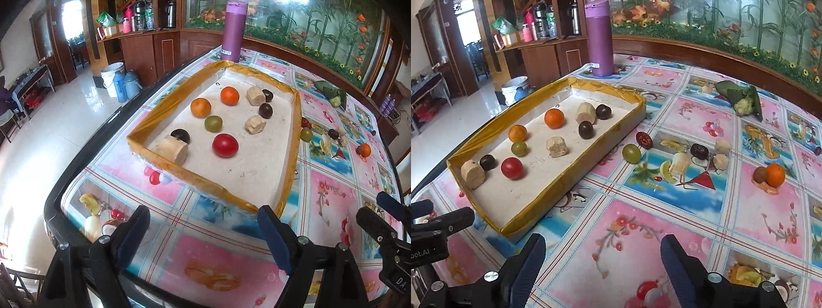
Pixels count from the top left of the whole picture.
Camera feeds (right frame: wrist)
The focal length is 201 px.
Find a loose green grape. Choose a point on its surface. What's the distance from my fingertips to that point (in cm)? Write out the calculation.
Where the fingertips would meet: pixel (602, 239), depth: about 12.9 cm
Loose green grape: pixel (631, 153), depth: about 25.5 cm
Forward = object depth - fingertip depth = 25.5 - 12.9 = 12.6 cm
Right of the fingertips: about 3.9 cm
Down from the fingertips: about -7.6 cm
Total distance = sqrt(forward^2 + right^2 + down^2) = sqrt(12.6^2 + 3.9^2 + (-7.6)^2) = 15.2 cm
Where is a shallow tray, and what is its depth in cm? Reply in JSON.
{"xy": [524, 225], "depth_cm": 19.5}
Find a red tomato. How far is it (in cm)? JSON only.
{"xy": [512, 168], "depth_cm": 24.6}
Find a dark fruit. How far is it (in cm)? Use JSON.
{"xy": [585, 129], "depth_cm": 29.2}
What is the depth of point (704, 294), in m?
0.065
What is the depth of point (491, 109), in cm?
220.5
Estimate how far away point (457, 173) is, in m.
0.250
